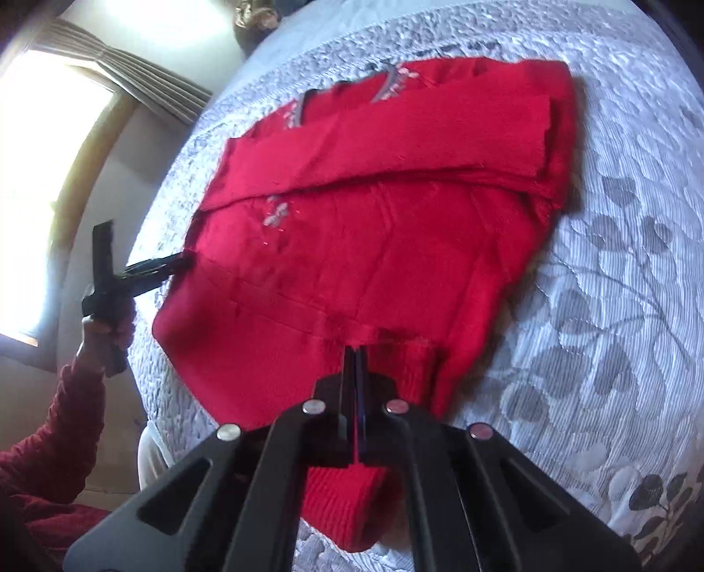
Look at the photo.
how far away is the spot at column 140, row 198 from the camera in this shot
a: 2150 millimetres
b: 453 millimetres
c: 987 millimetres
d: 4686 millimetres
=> c: 987 millimetres
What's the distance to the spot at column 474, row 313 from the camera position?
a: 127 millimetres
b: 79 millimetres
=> a: 127 millimetres
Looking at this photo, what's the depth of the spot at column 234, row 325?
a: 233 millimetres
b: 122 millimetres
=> a: 233 millimetres
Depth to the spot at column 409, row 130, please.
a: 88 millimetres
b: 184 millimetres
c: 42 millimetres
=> b: 184 millimetres
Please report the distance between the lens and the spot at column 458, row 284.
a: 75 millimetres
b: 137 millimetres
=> b: 137 millimetres
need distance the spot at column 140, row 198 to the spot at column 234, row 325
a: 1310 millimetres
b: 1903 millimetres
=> a: 1310 millimetres
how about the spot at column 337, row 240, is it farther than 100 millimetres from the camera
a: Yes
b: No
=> a: Yes
